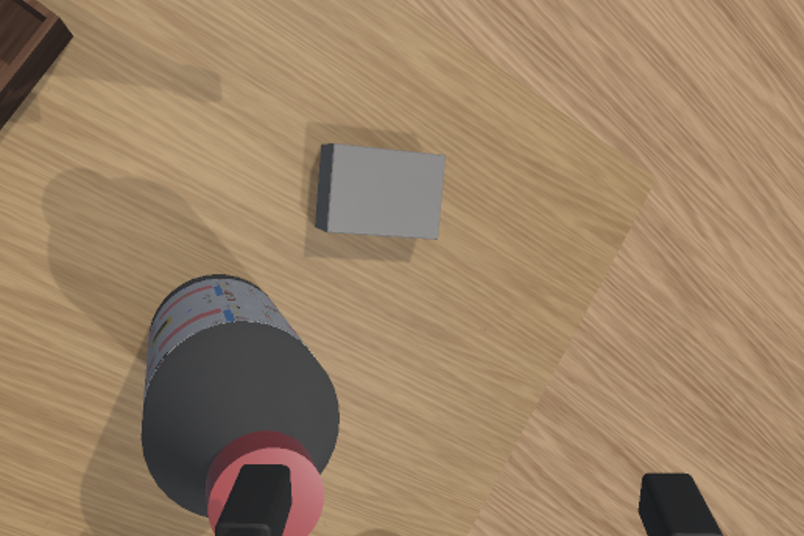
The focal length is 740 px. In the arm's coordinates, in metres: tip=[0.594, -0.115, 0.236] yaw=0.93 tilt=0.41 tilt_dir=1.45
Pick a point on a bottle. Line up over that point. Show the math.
Bottle: pixel (234, 401)
Going straight down, the gripper lands at: (282, 289)
Error right in the picture ~ -0.038 m
Error up in the picture ~ -0.004 m
Picture right, in the arm's axes = (cos(yaw), sin(yaw)) = (cos(0.93), sin(0.93)) = (0.598, 0.802)
Picture up, in the arm's axes = (-sin(yaw), cos(yaw)) = (-0.802, 0.598)
Move = error right * picture right + error up * picture up = -0.038 * (0.598, 0.802) + (-0.004) * (-0.802, 0.598) = (-0.020, -0.033) m
Target = tip + move = (0.594, -0.115) + (-0.020, -0.033) = (0.574, -0.148) m
Distance to move = sqrt((-0.020)**2 + (-0.033)**2) = 0.039 m
Already lined up (within 0.02 m)? 0.039 >= 0.02, so no
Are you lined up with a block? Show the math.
Block: pixel (379, 192)
Going straight down, the gripper lands at: (282, 289)
Error right in the picture ~ 0.043 m
Error up in the picture ~ 0.052 m
Picture right, in the arm's axes = (cos(yaw), sin(yaw)) = (cos(0.93), sin(0.93)) = (0.598, 0.802)
Picture up, in the arm's axes = (-sin(yaw), cos(yaw)) = (-0.802, 0.598)
Move = error right * picture right + error up * picture up = 0.043 * (0.598, 0.802) + 0.052 * (-0.802, 0.598) = (-0.016, 0.066) m
Target = tip + move = (0.594, -0.115) + (-0.016, 0.066) = (0.578, -0.049) m
Distance to move = sqrt((-0.016)**2 + 0.066**2) = 0.068 m
Lined up (within 0.02 m)? 0.068 >= 0.02, so no
